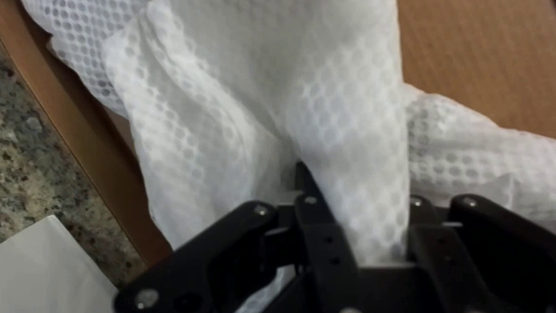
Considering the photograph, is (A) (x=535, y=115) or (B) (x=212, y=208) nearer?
(B) (x=212, y=208)

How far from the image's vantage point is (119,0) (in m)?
0.18

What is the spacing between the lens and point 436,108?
0.16 m

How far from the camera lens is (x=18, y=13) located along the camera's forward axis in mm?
219

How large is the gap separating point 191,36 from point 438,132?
118 millimetres

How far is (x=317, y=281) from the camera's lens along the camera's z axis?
0.08m

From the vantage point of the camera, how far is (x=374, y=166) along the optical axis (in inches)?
4.56

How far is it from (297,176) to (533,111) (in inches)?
6.95

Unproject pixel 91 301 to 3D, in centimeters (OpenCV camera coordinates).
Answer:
(-13.6, 10.5, 25.7)

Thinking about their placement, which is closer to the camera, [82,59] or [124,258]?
[82,59]

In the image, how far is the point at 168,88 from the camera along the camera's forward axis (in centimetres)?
16.2

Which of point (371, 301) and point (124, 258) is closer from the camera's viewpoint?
point (371, 301)

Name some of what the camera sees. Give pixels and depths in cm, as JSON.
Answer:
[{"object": "cloth", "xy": [240, 88], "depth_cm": 15.7}]

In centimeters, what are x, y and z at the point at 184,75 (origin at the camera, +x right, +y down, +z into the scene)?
(-4.2, -3.6, 15.8)

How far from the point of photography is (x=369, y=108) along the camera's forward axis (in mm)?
119

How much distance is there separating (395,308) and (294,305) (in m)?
0.02

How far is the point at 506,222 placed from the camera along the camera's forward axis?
0.12 m
